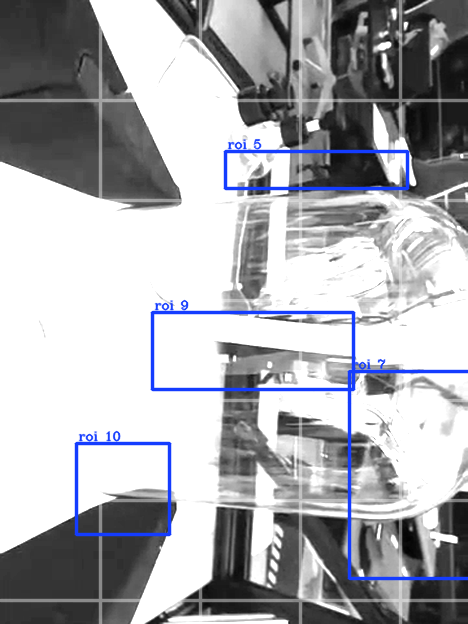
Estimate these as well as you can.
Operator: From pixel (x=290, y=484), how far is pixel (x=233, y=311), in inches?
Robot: 1.6 inches.
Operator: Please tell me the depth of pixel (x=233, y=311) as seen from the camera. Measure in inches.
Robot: 3.6 inches.
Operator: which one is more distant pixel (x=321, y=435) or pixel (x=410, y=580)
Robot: Pixel (x=410, y=580).
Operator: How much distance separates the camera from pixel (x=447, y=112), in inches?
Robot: 120.7 inches.
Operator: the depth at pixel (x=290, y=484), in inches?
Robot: 3.8 inches.
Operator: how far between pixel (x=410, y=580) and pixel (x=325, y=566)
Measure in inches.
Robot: 39.0 inches.
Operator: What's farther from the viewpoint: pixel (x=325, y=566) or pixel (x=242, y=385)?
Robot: Pixel (x=325, y=566).
